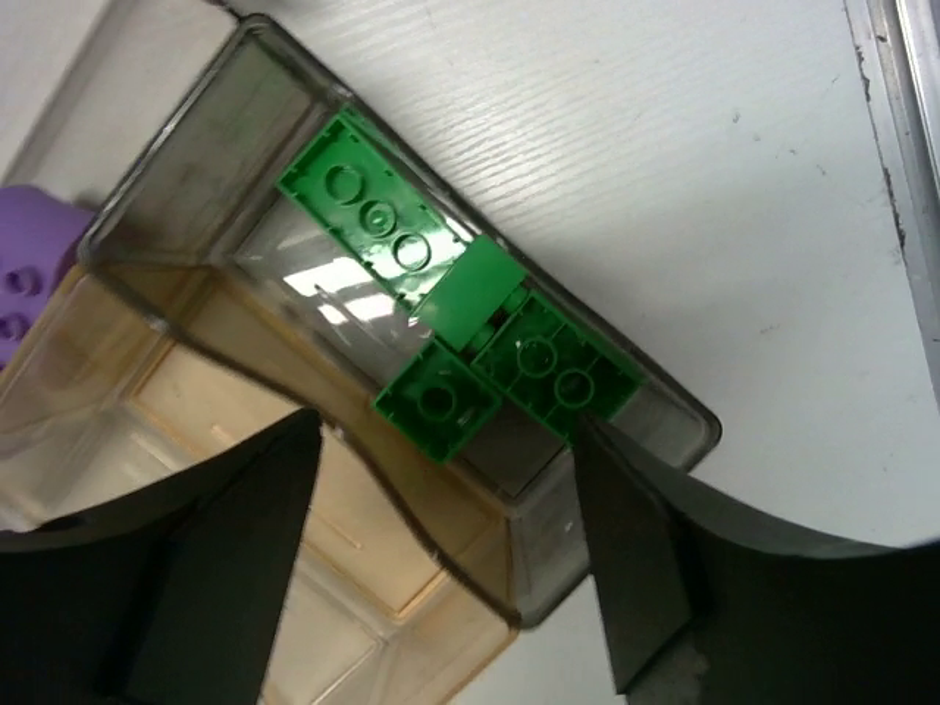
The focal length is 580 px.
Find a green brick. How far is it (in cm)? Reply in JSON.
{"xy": [481, 279], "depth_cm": 17.5}
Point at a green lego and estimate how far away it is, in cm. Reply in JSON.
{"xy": [438, 403], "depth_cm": 19.4}
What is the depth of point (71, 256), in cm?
18.3
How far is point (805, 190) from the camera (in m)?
0.195
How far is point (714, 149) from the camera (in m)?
0.195
